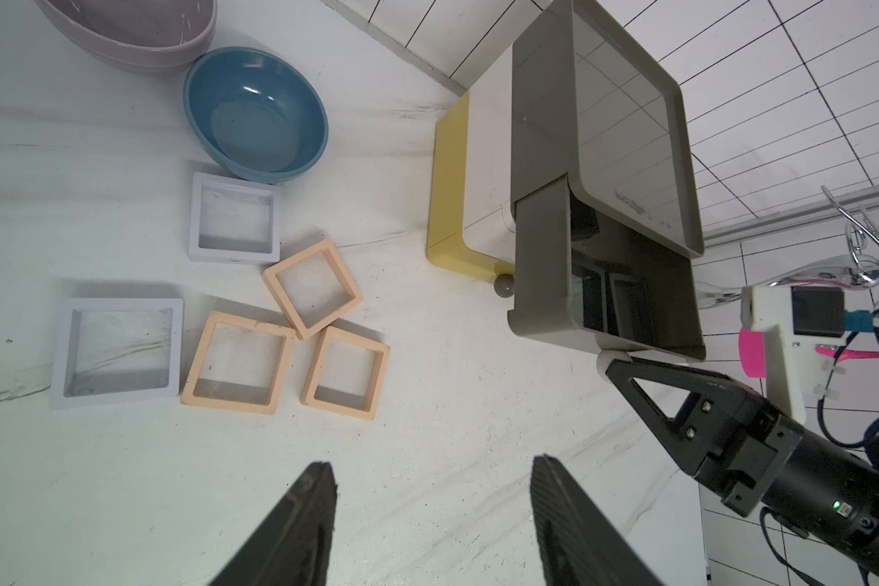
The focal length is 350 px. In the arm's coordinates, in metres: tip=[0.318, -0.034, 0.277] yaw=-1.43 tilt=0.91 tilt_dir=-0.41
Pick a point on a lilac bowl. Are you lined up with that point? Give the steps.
Lilac bowl: pixel (136, 9)
Spot straight below the gripper: (256, 408)
Gap right in the picture ≈ -0.132 m
Gap up in the picture ≈ 0.311 m
Picture right, in the arm's axes = (cos(yaw), sin(yaw)) = (cos(-1.43), sin(-1.43)) = (0.140, -0.990)
Picture up, in the arm's axes = (-sin(yaw), cos(yaw)) = (0.990, 0.140)
Move = gap right * picture right + gap up * picture up = -0.132 * (0.140, -0.990) + 0.311 * (0.990, 0.140) = (0.289, 0.174) m
Target = tip + move = (0.318, -0.034) + (0.289, 0.174) = (0.607, 0.140) m
Distance to move = sqrt(0.289^2 + 0.174^2) = 0.337 m
Lined up (within 0.02 m)? 0.337 >= 0.02, so no
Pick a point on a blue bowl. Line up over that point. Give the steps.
Blue bowl: pixel (251, 103)
Spot straight below the gripper: (256, 408)
Gap right in the picture ≈ -0.035 m
Gap up in the picture ≈ 0.266 m
Picture right, in the arm's axes = (cos(yaw), sin(yaw)) = (cos(-1.43), sin(-1.43)) = (0.140, -0.990)
Picture up, in the arm's axes = (-sin(yaw), cos(yaw)) = (0.990, 0.140)
Move = gap right * picture right + gap up * picture up = -0.035 * (0.140, -0.990) + 0.266 * (0.990, 0.140) = (0.258, 0.072) m
Target = tip + move = (0.318, -0.034) + (0.258, 0.072) = (0.576, 0.038) m
Distance to move = sqrt(0.258^2 + 0.072^2) = 0.268 m
Lined up before moving (within 0.02 m)? 0.268 >= 0.02, so no
